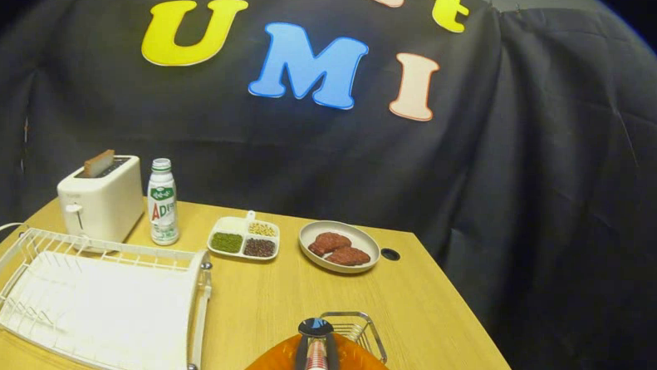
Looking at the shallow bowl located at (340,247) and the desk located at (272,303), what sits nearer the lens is the desk.
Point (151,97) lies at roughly 65 centimetres from the camera.
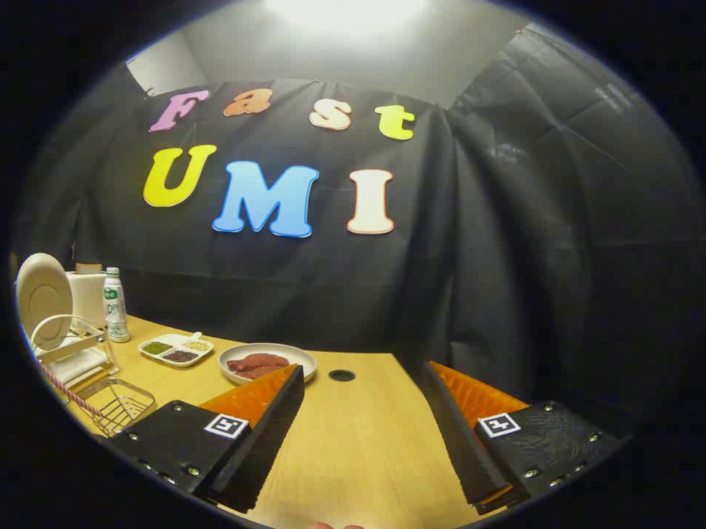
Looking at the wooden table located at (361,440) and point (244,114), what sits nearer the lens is the wooden table located at (361,440).
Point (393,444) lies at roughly 22 centimetres from the camera.
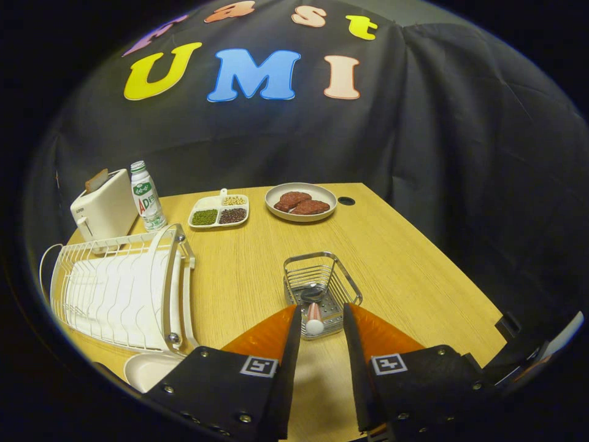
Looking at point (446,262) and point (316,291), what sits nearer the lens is point (316,291).
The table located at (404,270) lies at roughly 33 centimetres from the camera.
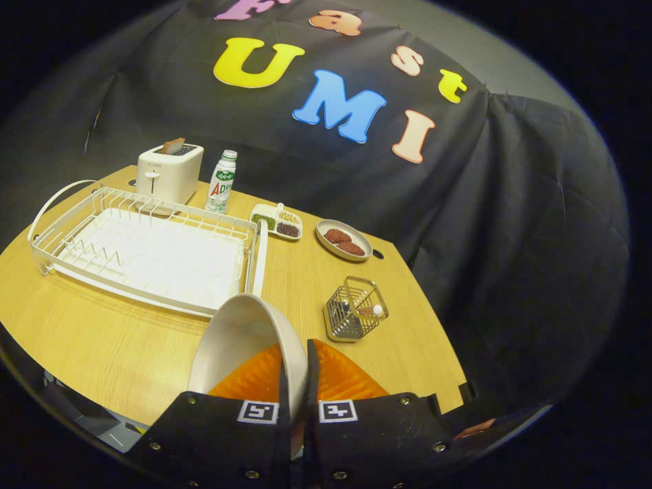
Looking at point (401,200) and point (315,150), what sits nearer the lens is point (315,150).
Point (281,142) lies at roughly 76 centimetres from the camera.
